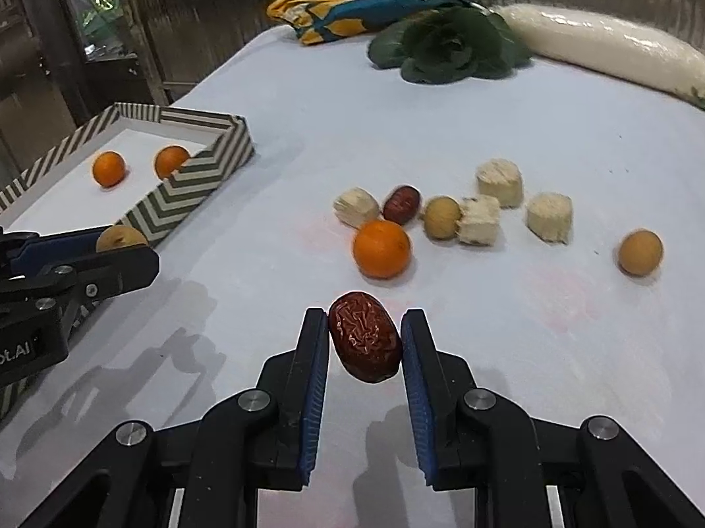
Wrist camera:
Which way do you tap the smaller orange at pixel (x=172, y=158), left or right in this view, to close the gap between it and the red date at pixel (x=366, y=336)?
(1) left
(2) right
2
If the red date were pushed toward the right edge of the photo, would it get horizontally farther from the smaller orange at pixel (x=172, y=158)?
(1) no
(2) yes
2
